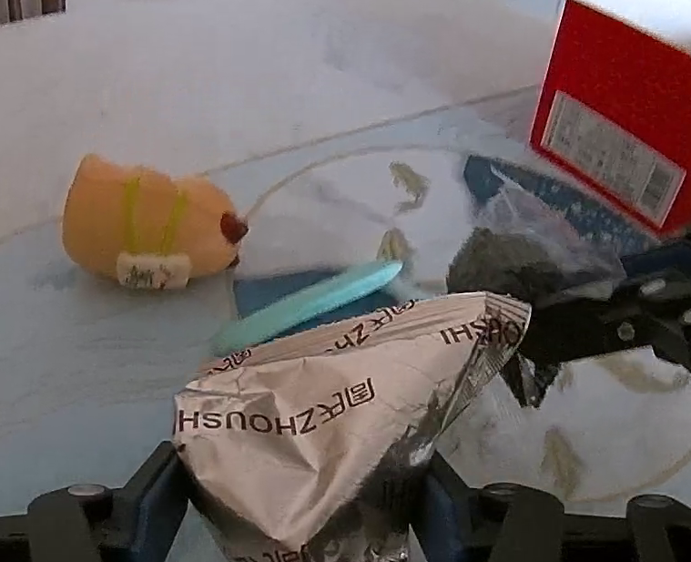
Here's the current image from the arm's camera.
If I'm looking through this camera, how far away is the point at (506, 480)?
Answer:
The depth of the point at (506, 480) is 238 mm.
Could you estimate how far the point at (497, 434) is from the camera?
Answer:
From the lens, the point at (497, 434) is about 253 mm away.
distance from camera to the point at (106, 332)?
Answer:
Looking through the camera, the point at (106, 332) is about 266 mm away.
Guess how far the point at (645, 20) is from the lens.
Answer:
The point at (645, 20) appears at a camera distance of 448 mm.
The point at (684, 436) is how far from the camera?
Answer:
In this image, the depth of the point at (684, 436) is roughly 264 mm.
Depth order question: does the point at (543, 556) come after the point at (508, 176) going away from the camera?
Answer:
no
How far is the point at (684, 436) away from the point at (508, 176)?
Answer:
The distance of the point at (684, 436) from the point at (508, 176) is about 199 mm.
